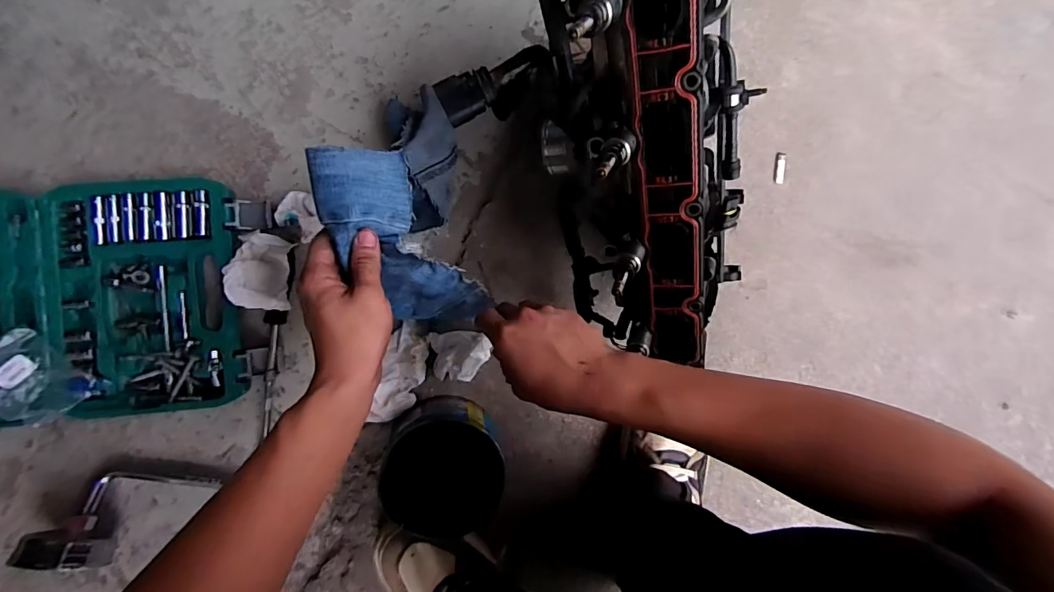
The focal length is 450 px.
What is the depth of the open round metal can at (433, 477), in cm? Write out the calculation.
Endpoints: (441, 395), (441, 540)
Real size ≈ 15.7 cm
Apparent size = 540 - 395 = 145 px
Distance = focal length · real size / apparent size = 450 · 15.7 / 145 = 48.7 cm
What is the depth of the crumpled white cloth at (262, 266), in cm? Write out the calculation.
Endpoints: (258, 231), (258, 309)
Real size ≈ 8.2 cm
Apparent size = 309 - 231 = 78 px
Distance = focal length · real size / apparent size = 450 · 8.2 / 78 = 47.3 cm
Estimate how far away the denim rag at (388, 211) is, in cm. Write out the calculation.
Endpoints: (331, 146), (440, 324)
Real size ≈ 18.1 cm
Apparent size = √((440 - 331)² + (324 - 146)²) = 209 px
Distance = focal length · real size / apparent size = 450 · 18.1 / 209 = 39.0 cm
